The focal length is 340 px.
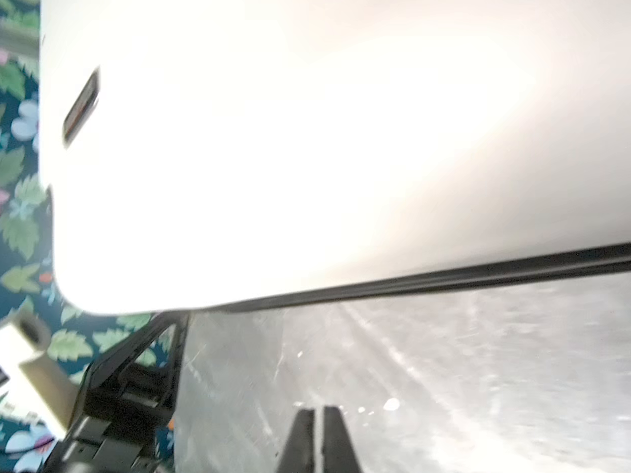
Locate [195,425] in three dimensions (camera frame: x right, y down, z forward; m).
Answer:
(-0.202, 0.298, 0.571)

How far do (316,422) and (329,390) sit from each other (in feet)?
0.128

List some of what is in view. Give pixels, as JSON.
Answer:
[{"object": "white shell", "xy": [332, 122]}]

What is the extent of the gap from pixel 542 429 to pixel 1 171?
80.1cm

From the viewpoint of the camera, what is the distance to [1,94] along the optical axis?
0.589 metres

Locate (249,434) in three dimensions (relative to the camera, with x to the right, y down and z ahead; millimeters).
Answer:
(-88, 249, 456)

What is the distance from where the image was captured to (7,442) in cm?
53.0

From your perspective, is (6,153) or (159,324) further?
(6,153)

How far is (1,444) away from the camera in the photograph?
20.67 inches

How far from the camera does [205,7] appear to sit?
4.62 inches

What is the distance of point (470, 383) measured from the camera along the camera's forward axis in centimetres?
25.3

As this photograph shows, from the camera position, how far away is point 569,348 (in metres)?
0.211

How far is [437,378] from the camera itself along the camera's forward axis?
271 mm

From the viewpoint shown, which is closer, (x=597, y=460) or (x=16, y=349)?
(x=597, y=460)

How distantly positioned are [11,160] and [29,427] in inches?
16.64

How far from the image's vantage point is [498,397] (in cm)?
24.0

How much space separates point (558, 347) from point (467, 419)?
0.084 meters

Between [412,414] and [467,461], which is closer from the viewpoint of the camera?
[467,461]
